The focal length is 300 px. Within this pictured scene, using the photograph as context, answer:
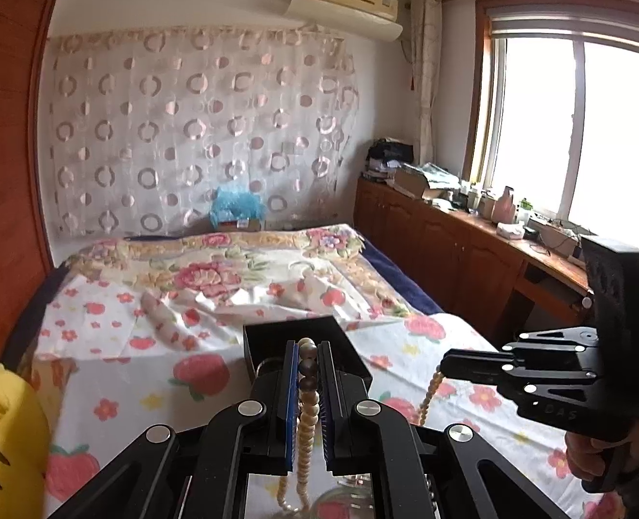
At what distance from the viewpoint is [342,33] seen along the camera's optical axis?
1824mm

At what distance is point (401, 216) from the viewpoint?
198.9 centimetres

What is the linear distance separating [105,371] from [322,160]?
210.6 centimetres

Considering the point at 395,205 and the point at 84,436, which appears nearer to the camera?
the point at 84,436

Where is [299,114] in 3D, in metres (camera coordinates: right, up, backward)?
(-0.134, 1.058, -1.980)

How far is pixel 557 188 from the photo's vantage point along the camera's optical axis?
1371 millimetres

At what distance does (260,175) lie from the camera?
2095 mm

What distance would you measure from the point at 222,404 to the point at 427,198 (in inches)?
70.48

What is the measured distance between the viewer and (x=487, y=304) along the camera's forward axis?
4.537 ft

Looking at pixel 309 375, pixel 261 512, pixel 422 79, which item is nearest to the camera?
pixel 309 375

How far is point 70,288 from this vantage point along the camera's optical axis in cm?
77.8

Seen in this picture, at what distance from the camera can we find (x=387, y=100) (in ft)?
7.199

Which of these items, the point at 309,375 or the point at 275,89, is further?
the point at 275,89

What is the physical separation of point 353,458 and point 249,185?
2.185 metres

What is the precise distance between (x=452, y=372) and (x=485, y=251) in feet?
4.692

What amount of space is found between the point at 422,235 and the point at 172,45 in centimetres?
208.7

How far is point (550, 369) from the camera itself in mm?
160

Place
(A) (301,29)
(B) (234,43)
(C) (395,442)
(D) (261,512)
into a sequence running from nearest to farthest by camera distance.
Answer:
(C) (395,442), (D) (261,512), (B) (234,43), (A) (301,29)

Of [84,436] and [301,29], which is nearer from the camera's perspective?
[84,436]

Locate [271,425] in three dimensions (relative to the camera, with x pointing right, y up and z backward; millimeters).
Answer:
(-13, -46, -73)

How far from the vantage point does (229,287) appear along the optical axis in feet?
3.493

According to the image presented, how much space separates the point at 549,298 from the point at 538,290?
0.073 m

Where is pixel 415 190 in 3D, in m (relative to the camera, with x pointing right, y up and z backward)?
(0.628, 0.453, -1.856)
